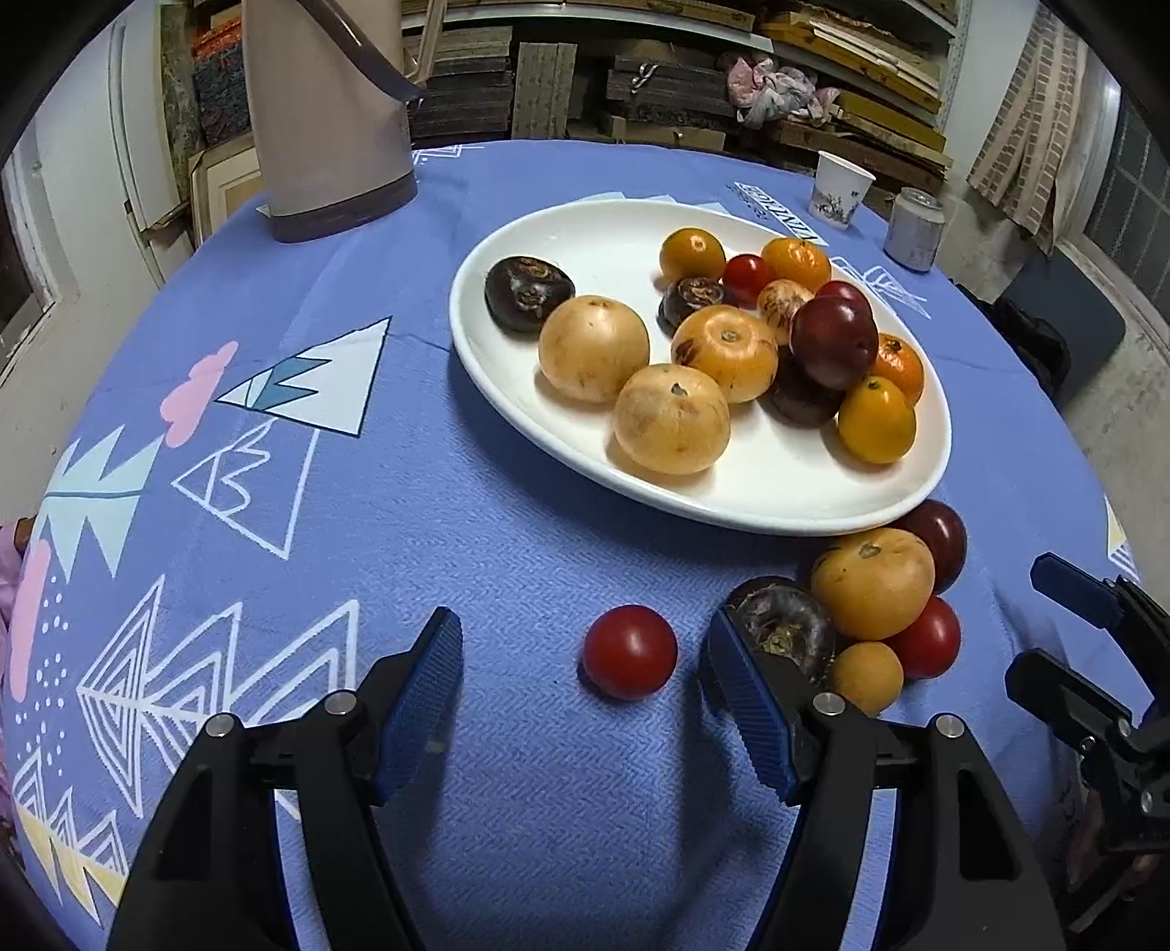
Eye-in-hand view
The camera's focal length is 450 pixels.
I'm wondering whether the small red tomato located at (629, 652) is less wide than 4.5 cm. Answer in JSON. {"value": true}
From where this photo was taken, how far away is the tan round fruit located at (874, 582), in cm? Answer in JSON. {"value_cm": 12}
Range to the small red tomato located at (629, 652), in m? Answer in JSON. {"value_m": 0.12}
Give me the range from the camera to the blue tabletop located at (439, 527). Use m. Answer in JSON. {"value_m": 0.16}
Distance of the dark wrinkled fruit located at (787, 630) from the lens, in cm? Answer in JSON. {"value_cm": 12}
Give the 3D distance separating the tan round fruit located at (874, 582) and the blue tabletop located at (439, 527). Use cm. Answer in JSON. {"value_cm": 15}
